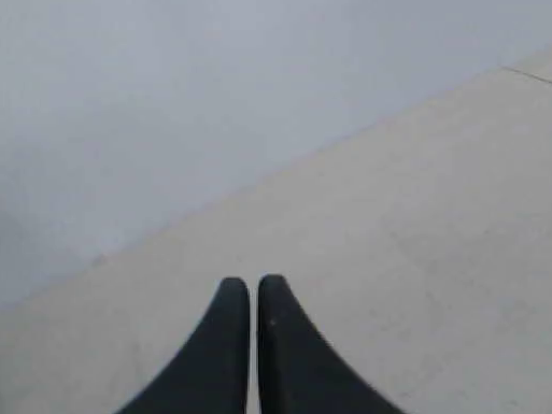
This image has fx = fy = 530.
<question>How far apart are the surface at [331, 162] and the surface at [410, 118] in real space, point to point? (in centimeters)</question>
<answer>Approximately 12.1 centimeters.</answer>
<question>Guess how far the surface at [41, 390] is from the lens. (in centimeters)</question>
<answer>Approximately 53.3 centimeters.</answer>
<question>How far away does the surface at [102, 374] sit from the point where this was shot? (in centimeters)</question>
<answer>I'd say 51.4 centimeters.</answer>
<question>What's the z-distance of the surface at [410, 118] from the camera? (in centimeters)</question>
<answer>Roughly 70.4 centimeters.</answer>
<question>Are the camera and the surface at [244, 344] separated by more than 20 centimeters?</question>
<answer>no</answer>
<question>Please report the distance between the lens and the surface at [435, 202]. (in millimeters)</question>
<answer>Its depth is about 518 millimeters.</answer>
